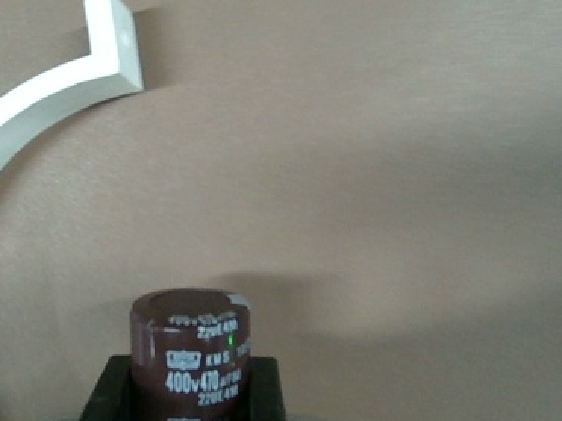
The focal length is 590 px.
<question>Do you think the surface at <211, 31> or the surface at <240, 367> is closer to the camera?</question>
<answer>the surface at <240, 367></answer>
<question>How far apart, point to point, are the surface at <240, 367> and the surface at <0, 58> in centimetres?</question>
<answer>around 12.5cm</answer>
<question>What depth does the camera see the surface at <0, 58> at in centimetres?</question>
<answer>around 18.1cm</answer>
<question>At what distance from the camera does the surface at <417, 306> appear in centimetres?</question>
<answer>around 18.8cm</answer>
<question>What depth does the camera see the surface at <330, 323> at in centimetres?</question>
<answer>around 18.7cm</answer>
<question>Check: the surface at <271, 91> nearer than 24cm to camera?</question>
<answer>yes</answer>
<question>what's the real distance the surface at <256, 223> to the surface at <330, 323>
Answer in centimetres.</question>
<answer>around 3.9cm</answer>
